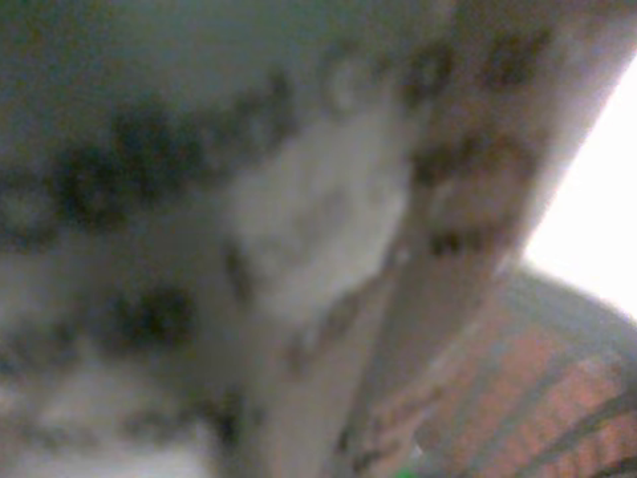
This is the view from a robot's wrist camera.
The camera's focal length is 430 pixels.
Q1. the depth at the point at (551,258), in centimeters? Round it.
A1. 64cm.

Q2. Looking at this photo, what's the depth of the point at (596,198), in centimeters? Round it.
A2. 55cm.

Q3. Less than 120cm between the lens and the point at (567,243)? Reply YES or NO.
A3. YES.

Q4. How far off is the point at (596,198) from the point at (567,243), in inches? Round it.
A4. 3in.

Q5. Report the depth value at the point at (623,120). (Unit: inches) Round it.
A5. 19in.

